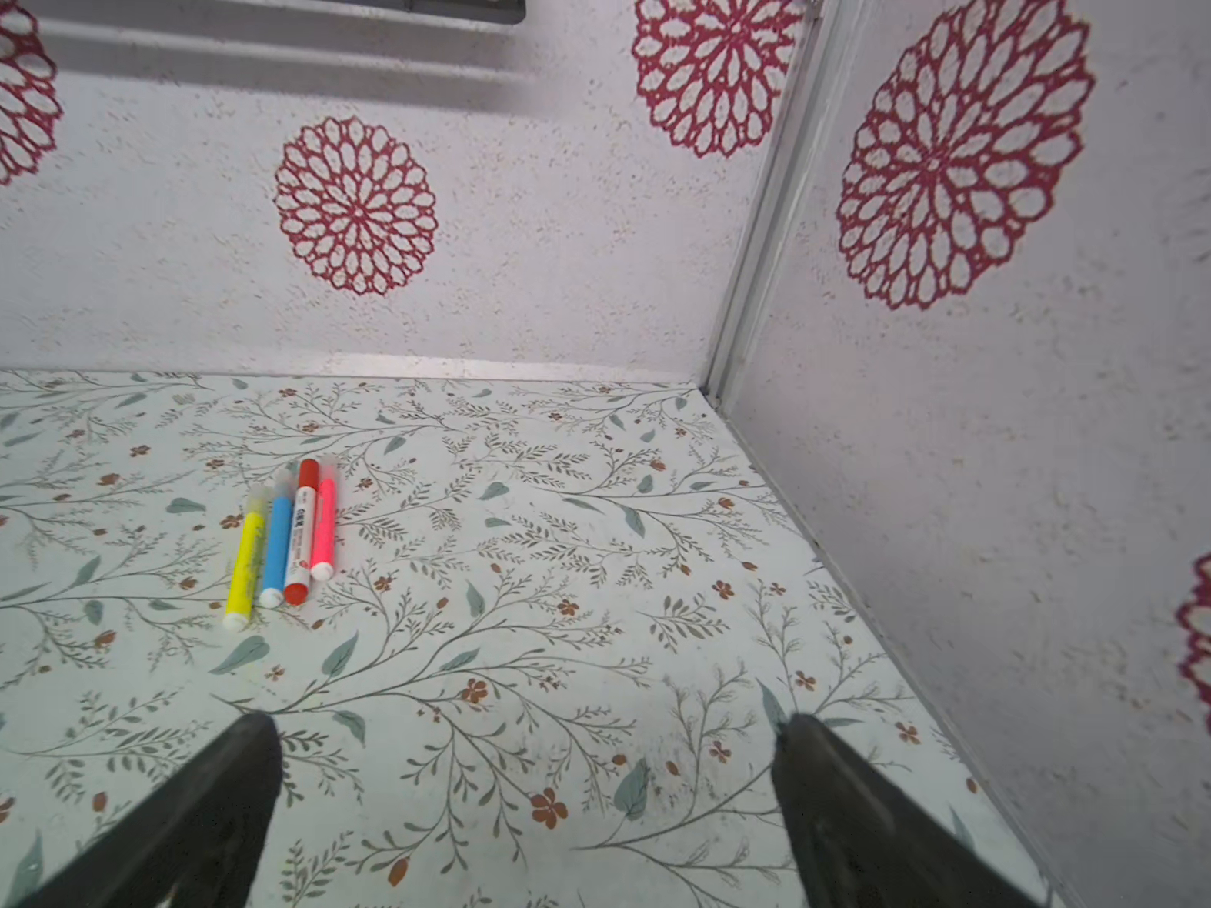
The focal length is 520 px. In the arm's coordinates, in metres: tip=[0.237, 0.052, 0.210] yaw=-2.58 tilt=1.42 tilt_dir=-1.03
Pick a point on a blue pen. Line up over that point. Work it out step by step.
Blue pen: pixel (276, 555)
Spot straight below the gripper: below the image
Gap right in the image ~ -0.166 m
Gap up in the image ~ 0.222 m
Image right, in the arm's axes = (cos(yaw), sin(yaw)) = (cos(-2.58), sin(-2.58)) = (-0.846, -0.533)
Image up, in the arm's axes = (-sin(yaw), cos(yaw)) = (0.533, -0.846)
Move = gap right * image right + gap up * image up = -0.166 * (-0.846, -0.533) + 0.222 * (0.533, -0.846) = (0.259, -0.099) m
New position = tip + move = (0.237, 0.052) + (0.259, -0.099) = (0.496, -0.047) m
Length of the move = sqrt(0.259**2 + (-0.099)**2) = 0.277 m
Lined up to begin with (within 0.02 m)? 0.277 >= 0.02, so no
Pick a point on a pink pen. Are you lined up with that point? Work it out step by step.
Pink pen: pixel (322, 562)
Spot straight below the gripper: below the image
Gap right in the image ~ -0.131 m
Gap up in the image ~ 0.216 m
Image right, in the arm's axes = (cos(yaw), sin(yaw)) = (cos(-2.58), sin(-2.58)) = (-0.846, -0.533)
Image up, in the arm's axes = (-sin(yaw), cos(yaw)) = (0.533, -0.846)
Move = gap right * image right + gap up * image up = -0.131 * (-0.846, -0.533) + 0.216 * (0.533, -0.846) = (0.226, -0.113) m
New position = tip + move = (0.237, 0.052) + (0.226, -0.113) = (0.463, -0.061) m
Length of the move = sqrt(0.226**2 + (-0.113)**2) = 0.253 m
Lined up (within 0.02 m)? 0.253 >= 0.02, so no
